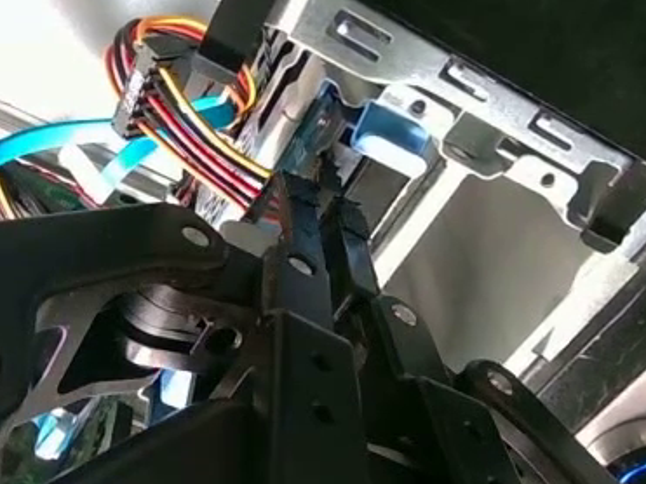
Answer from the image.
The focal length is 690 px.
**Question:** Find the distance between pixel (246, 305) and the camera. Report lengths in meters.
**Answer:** 0.110 m

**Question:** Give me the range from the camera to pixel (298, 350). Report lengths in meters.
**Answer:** 0.091 m

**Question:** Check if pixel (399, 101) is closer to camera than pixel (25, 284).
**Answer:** No

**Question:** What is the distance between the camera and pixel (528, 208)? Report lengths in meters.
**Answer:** 0.235 m

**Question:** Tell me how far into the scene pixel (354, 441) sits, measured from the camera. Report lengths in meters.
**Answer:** 0.080 m

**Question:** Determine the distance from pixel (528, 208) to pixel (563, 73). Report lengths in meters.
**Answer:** 0.107 m

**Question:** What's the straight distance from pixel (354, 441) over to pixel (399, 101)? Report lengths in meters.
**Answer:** 0.088 m

